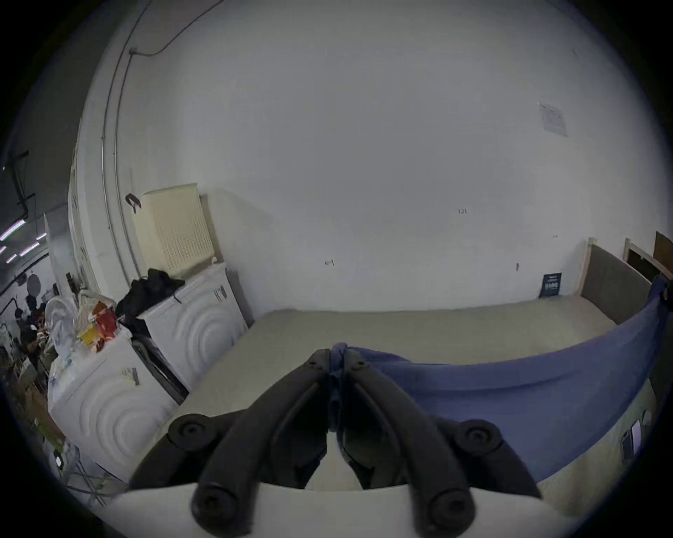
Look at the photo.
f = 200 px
**Point to a beige bed, then give the depth in cm. Answer in JSON.**
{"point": [436, 326], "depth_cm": 78}

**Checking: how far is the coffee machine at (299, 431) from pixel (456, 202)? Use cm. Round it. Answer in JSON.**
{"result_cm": null}

**Find the real distance, not the image one, between pixel (233, 409) and pixel (326, 325). Use cm. Round it. Answer in JSON.**
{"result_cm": 57}

**How far from the camera would you say the white washing machine at (196, 320) is? Use cm. Round it. Answer in JSON.**
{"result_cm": 79}

